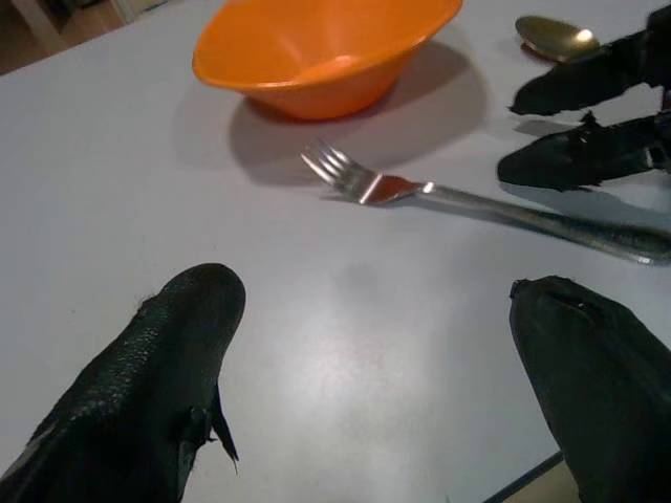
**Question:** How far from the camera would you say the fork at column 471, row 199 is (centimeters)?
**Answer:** 22.8cm

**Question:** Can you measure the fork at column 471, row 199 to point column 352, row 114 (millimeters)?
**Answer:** 116mm

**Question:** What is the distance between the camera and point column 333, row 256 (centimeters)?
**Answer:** 22.4cm

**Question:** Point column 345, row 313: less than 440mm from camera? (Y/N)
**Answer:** Y

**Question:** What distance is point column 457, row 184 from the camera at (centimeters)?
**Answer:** 23.7cm

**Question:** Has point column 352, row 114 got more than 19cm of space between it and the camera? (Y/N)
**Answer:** Y

